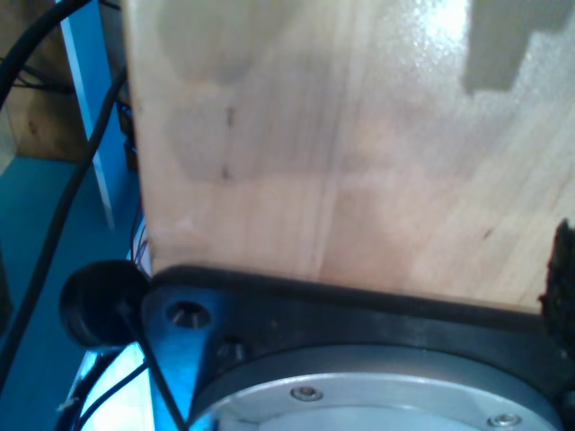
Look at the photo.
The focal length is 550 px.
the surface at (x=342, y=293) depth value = 5.1 inches.
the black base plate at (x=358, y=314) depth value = 5.0 inches.
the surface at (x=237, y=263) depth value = 5.0 inches.
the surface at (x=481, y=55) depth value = 3.5 inches.
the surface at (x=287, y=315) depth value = 5.2 inches.
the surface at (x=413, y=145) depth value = 4.0 inches.
